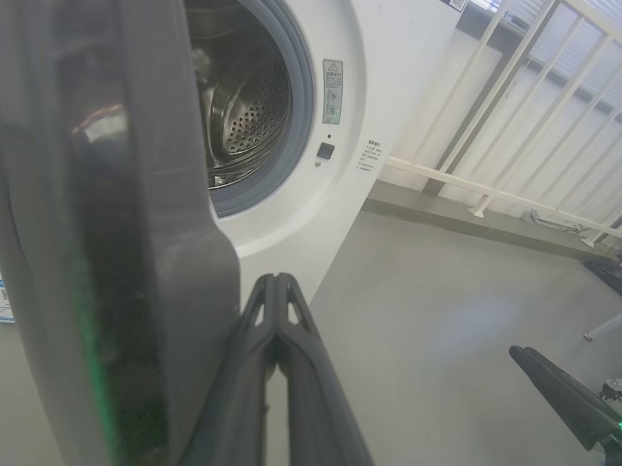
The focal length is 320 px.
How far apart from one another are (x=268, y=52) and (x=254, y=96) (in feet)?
0.189

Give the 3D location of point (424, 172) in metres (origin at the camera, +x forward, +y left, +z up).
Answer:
(1.477, -0.504, 0.270)

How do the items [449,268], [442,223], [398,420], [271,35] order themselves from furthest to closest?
1. [442,223]
2. [449,268]
3. [398,420]
4. [271,35]

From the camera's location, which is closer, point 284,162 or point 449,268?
point 284,162

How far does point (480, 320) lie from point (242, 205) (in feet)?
3.098

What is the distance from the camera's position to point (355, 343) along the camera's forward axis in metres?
0.810

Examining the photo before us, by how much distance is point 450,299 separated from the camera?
44.21 inches

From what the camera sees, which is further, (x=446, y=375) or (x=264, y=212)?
(x=446, y=375)

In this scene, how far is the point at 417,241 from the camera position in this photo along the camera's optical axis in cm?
138.1

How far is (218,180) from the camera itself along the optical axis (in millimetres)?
490

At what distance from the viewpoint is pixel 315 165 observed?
467 millimetres

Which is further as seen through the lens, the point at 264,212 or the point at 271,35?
the point at 264,212

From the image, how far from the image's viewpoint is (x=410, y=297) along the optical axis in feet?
3.450

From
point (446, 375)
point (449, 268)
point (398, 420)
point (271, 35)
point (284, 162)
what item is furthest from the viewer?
point (449, 268)

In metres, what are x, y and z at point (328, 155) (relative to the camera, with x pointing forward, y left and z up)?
(0.459, -0.024, 0.111)

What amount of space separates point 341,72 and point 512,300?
3.937ft

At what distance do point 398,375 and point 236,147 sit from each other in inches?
25.16

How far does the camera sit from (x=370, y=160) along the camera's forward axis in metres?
0.465

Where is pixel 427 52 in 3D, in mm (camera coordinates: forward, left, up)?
(387, -138, 215)

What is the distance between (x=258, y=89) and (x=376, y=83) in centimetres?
15.1

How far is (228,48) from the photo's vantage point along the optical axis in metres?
0.376

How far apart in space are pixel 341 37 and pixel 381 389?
0.688 metres

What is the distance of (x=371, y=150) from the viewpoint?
456mm
